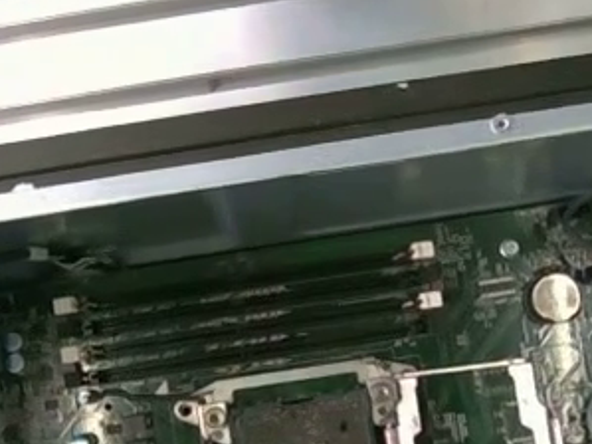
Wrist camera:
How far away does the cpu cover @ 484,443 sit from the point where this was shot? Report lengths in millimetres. 322 millimetres
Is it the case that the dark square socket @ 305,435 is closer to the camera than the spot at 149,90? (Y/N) Y
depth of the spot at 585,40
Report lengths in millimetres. 372 millimetres
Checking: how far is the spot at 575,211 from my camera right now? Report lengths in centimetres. 33.5 centimetres
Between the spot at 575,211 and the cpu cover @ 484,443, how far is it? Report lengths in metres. 0.104 metres
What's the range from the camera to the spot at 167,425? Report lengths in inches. 12.7 inches
